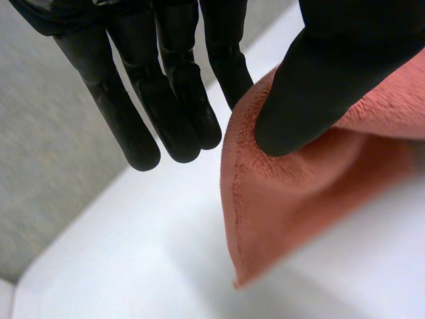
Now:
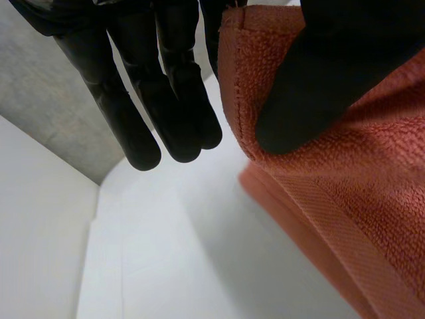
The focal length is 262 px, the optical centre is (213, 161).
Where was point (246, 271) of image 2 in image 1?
out of view
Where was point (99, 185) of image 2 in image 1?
[15, 284]
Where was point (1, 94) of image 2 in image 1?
out of view
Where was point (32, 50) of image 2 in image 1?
out of view
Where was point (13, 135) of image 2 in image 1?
out of view
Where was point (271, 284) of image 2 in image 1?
out of view
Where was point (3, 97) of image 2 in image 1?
out of view
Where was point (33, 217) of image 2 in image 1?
out of view
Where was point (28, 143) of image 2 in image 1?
out of view
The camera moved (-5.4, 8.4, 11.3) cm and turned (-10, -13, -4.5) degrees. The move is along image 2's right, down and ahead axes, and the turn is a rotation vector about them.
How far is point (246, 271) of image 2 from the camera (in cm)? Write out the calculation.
Same point in image 1: out of view, so can't triangulate
Depth ≈ 18.4 cm
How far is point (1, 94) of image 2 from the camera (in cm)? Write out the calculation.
Same point in image 1: out of view, so can't triangulate
Depth ≈ 48.6 cm
